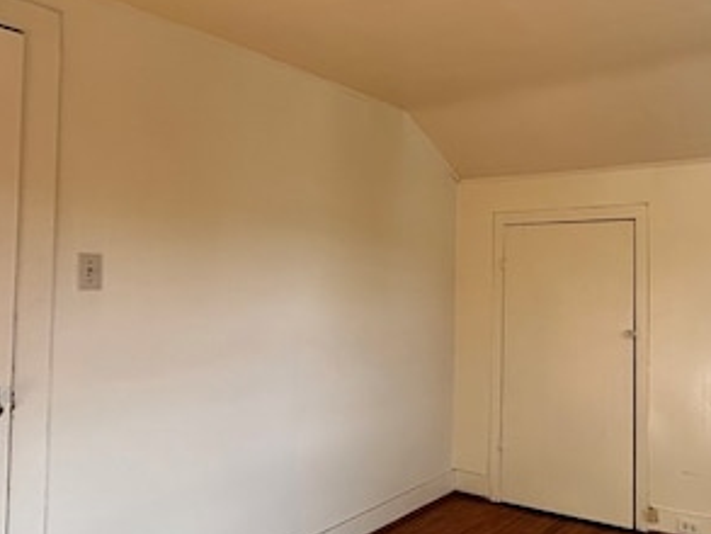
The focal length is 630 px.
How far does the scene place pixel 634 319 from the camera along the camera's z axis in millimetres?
3303

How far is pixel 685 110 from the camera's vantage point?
2.79m

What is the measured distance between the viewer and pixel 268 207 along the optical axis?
3.03 m

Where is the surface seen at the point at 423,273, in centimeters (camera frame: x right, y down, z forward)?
(46, 4, 390)

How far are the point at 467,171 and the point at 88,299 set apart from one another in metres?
2.33

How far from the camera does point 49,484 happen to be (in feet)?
7.86

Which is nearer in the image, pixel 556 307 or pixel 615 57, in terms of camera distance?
pixel 615 57

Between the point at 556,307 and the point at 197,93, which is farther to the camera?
the point at 556,307

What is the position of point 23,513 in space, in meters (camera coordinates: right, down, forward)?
(-1.00, 0.79, 2.34)

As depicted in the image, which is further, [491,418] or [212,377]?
[491,418]

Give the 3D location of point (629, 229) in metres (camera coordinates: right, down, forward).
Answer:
(1.58, -0.22, 3.35)

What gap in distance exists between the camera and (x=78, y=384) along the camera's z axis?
8.08 ft

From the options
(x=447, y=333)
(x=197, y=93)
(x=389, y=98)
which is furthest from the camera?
(x=447, y=333)

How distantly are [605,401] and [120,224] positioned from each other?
257 cm

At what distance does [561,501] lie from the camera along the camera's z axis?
3552 millimetres

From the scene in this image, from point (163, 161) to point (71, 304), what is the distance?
0.62 m

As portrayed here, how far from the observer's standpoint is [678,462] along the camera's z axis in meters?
3.09

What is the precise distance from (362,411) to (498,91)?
6.04 ft

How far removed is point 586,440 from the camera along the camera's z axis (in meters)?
3.47

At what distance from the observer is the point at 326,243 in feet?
10.8

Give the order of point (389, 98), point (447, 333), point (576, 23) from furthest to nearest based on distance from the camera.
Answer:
point (447, 333)
point (389, 98)
point (576, 23)

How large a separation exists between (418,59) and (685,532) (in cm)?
279

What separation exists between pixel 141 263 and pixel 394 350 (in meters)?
1.53
